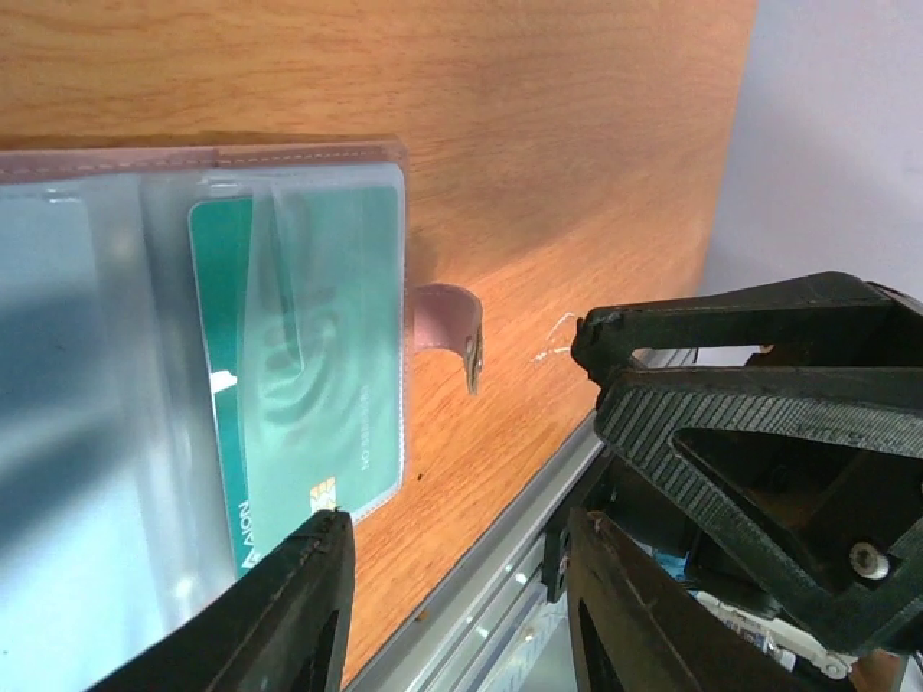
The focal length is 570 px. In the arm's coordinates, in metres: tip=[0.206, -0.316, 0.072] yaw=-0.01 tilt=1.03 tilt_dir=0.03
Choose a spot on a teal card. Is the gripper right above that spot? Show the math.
Teal card: at (299, 270)
Going straight down, the gripper lands at: (248, 443)
Error right in the picture: about 0.019 m
Error up in the picture: about 0.034 m
Picture right, in the arm's axes = (cos(yaw), sin(yaw)) = (cos(-0.01), sin(-0.01)) = (1.000, -0.010)
Picture up, in the arm's axes = (-sin(yaw), cos(yaw)) = (0.010, 1.000)
Move = error right * picture right + error up * picture up = 0.019 * (1.000, -0.010) + 0.034 * (0.010, 1.000) = (0.019, 0.034) m
New position = tip + move = (0.206, -0.316) + (0.019, 0.034) = (0.225, -0.282) m
Distance to move = sqrt(0.019^2 + 0.034^2) = 0.039 m
Lined up (within 0.02 m)? 0.039 >= 0.02, so no
